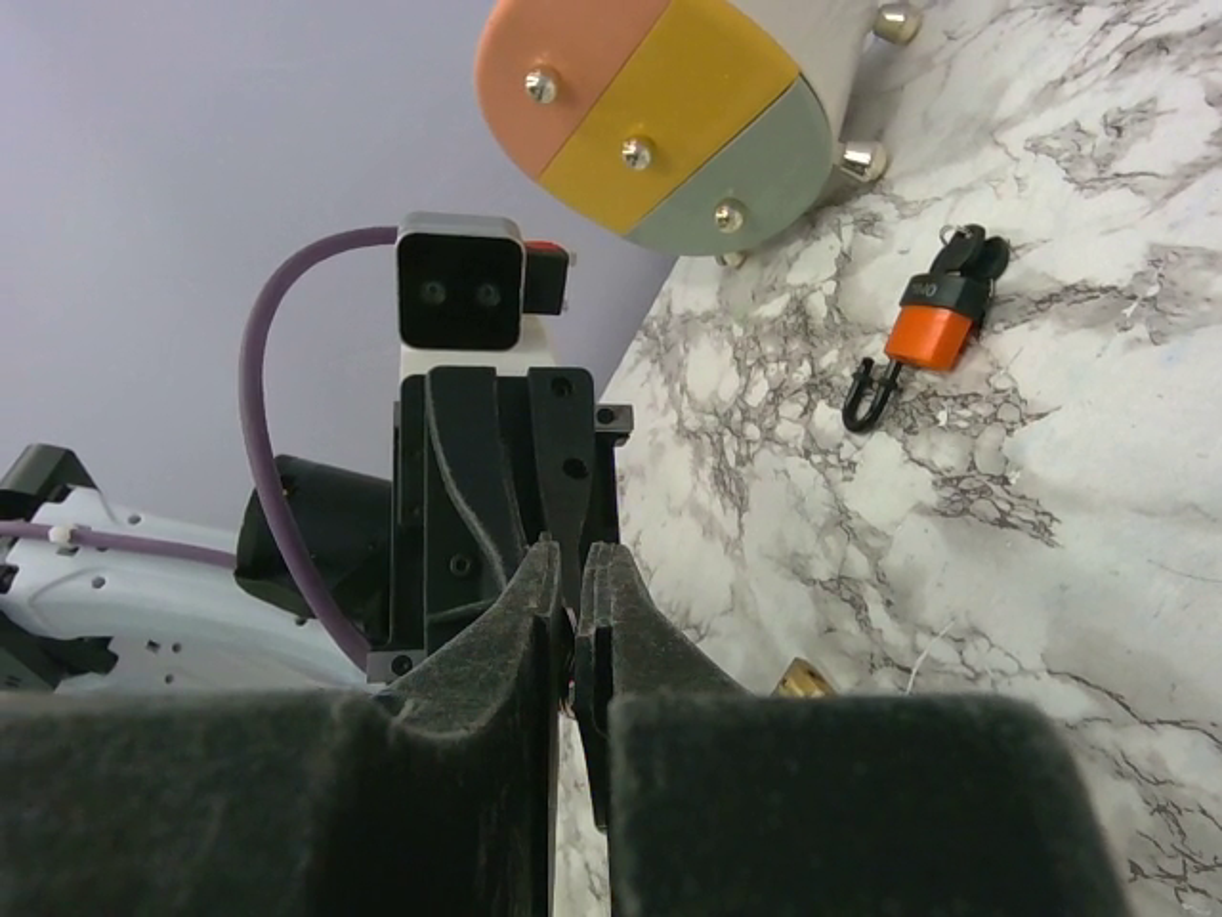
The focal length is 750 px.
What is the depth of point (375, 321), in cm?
75.7
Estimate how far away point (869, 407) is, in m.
0.384
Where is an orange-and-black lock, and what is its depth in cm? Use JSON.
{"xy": [944, 304], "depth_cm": 34.4}
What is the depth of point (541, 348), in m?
0.265
